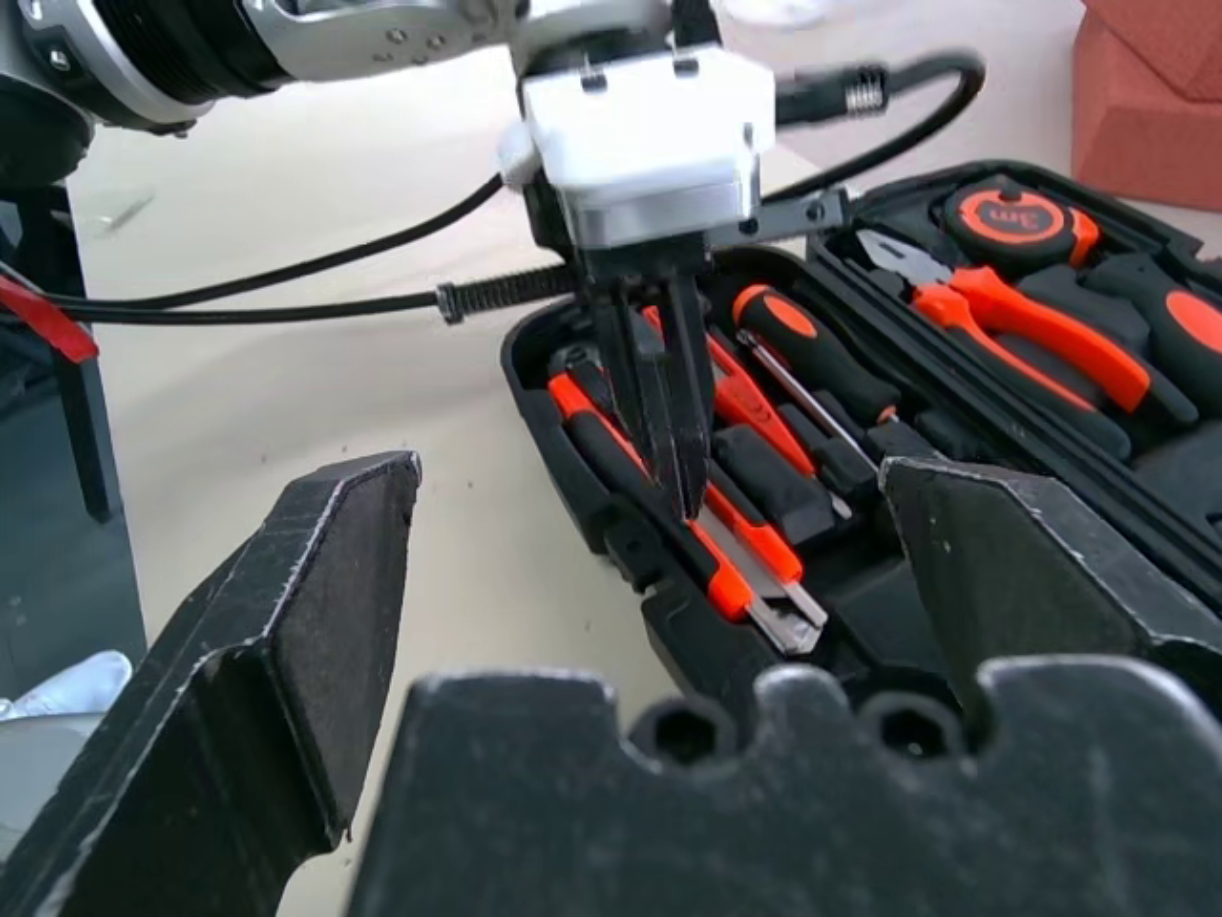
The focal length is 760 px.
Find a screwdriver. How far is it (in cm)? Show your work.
Location: (791, 333)
Opposite edges: (796, 379), (834, 336)
Size in the image = sqrt((834 - 796)^2 + (379 - 336)^2) = 57 px
True size: about 2.2 cm
Distance = focal length * true size / size in the image = 760 * 2.2 / 57 = 29.3 cm
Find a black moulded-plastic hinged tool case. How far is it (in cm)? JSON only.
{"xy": [875, 648], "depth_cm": 21.1}
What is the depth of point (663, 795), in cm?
4.4
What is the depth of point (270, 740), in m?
0.061
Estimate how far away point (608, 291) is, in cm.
20.2
